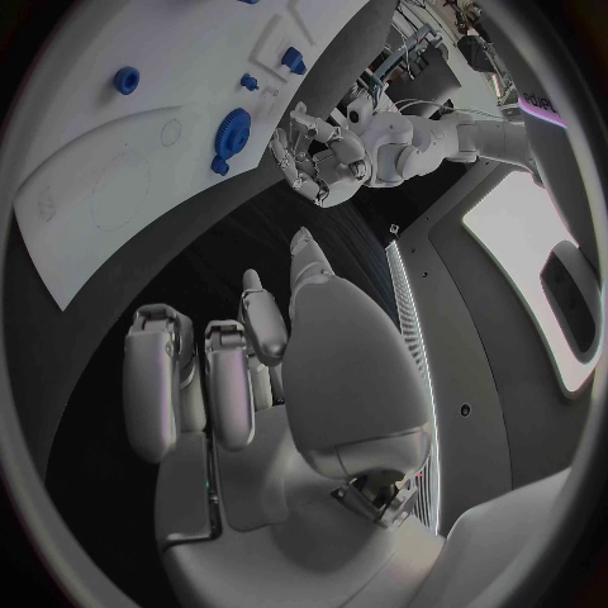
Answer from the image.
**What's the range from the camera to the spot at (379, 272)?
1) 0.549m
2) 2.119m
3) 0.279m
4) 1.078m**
2) 2.119m

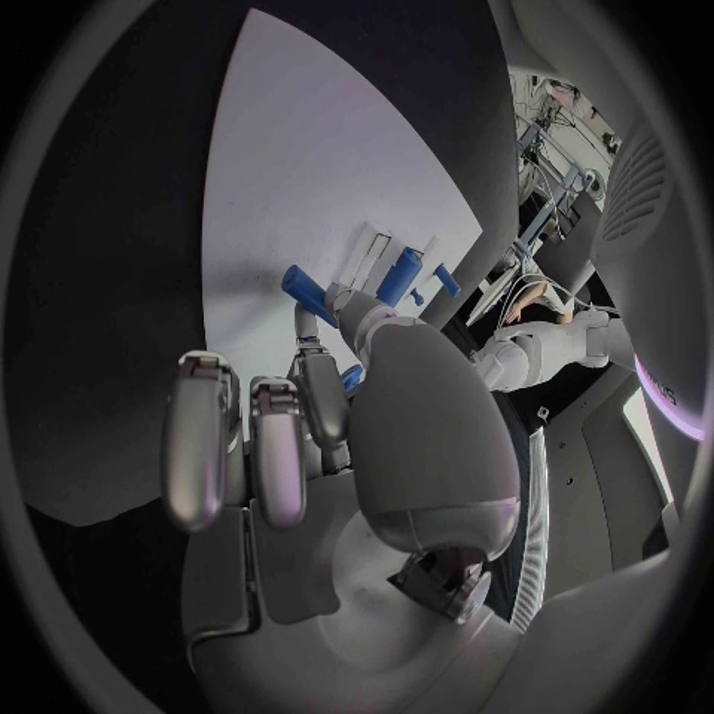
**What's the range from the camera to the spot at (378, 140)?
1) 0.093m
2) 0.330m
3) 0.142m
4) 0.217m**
1) 0.093m

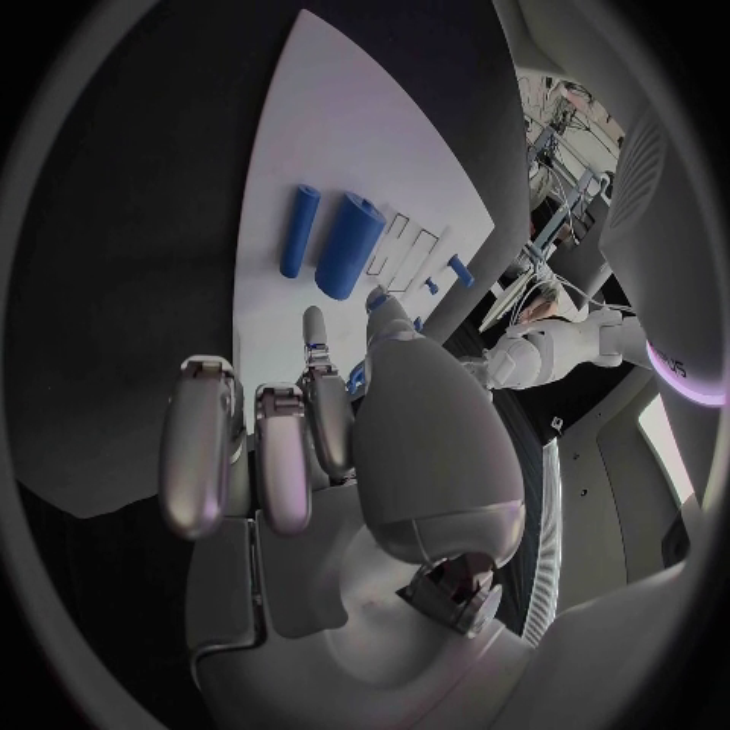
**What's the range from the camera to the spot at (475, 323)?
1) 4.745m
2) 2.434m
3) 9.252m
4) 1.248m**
2) 2.434m

